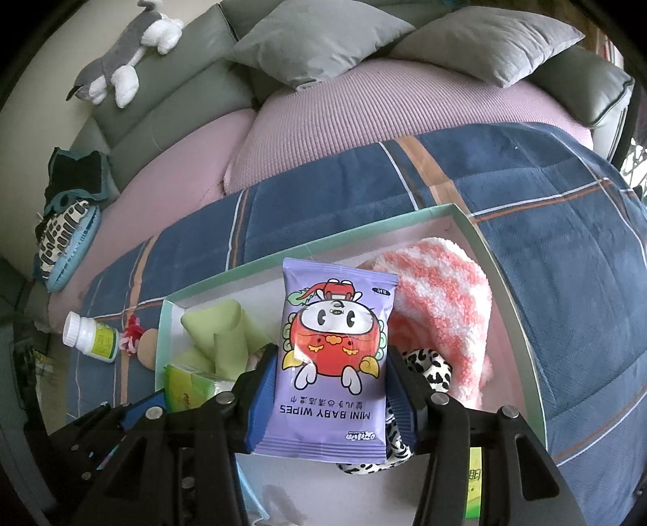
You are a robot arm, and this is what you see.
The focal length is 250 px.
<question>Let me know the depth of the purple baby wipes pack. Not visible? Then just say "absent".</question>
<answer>103 mm.</answer>
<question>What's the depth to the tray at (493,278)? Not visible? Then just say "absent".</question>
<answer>138 mm.</answer>
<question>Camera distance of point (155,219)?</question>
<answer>412 mm.</answer>
